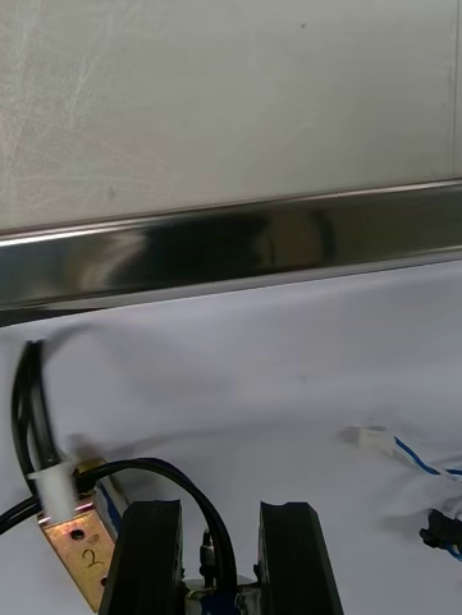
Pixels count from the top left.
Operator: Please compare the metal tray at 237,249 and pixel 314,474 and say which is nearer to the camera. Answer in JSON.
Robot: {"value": "metal tray at 237,249"}
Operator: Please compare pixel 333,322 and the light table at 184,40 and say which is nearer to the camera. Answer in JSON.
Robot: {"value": "light table at 184,40"}
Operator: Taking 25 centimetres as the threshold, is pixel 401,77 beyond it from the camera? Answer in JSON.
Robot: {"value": false}
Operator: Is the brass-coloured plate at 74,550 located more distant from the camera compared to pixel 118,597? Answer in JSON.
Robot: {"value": true}
